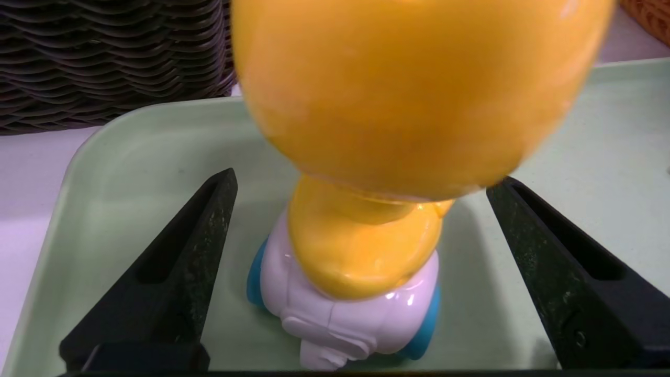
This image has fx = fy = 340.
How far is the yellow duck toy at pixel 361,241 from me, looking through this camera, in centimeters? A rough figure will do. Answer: Roughly 8cm.
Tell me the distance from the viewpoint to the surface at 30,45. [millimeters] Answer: Somewhere near 116mm.
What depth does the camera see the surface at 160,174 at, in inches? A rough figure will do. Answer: Somewhere near 6in.
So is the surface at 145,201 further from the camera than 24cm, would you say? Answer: no
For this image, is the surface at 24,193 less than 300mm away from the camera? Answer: yes
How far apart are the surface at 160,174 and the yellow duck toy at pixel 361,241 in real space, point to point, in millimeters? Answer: Just about 110mm.
